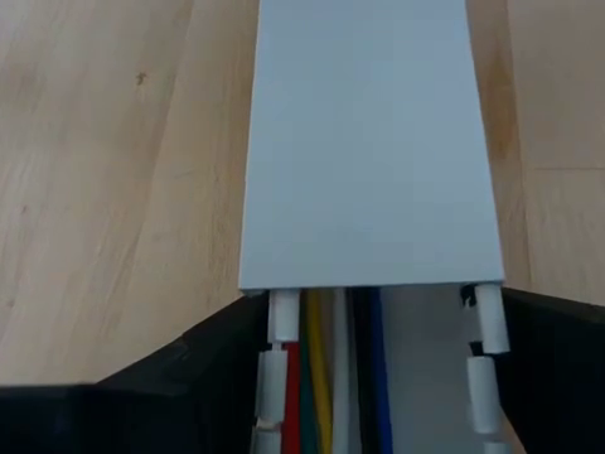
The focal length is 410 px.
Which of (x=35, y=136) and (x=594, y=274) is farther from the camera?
(x=35, y=136)

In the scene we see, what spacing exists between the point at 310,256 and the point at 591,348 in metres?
0.052

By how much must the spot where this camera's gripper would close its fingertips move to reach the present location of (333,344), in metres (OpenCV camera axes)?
(-0.011, 0.011, 0.000)

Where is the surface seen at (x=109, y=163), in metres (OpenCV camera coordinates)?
(-0.073, -0.024, 0.161)

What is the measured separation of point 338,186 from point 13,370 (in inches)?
5.03

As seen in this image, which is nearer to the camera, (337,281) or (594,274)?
(337,281)

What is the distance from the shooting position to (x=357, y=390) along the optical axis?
0.107 metres

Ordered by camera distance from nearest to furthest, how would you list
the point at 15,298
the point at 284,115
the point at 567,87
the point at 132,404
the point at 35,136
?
the point at 132,404, the point at 284,115, the point at 567,87, the point at 15,298, the point at 35,136

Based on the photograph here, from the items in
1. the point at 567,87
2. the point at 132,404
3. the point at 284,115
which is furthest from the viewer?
the point at 567,87

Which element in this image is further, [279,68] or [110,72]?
[110,72]

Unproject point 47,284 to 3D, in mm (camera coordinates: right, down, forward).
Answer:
(-89, 20, 149)

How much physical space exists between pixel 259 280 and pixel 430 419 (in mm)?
68

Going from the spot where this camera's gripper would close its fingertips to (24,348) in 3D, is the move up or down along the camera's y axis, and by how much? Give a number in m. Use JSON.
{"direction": "down", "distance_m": 0.020}

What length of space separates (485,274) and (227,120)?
11.2 centimetres

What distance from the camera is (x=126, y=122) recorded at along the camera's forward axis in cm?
16.6

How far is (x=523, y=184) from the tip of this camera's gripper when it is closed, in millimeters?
62

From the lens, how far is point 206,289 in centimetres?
13.4

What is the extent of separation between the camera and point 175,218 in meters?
0.146

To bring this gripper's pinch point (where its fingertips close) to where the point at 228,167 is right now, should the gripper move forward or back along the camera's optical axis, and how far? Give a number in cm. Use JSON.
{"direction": "forward", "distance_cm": 4.0}

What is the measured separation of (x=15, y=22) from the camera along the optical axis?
202 millimetres

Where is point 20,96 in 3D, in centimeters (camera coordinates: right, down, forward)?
(-12.0, -5.6, 18.4)

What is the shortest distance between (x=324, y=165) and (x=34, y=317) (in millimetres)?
119

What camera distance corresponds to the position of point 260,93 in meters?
0.097

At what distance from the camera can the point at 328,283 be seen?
81 mm

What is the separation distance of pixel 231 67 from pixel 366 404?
0.132 meters

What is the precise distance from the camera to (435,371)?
11.4 centimetres

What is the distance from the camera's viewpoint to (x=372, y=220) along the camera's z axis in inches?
3.33
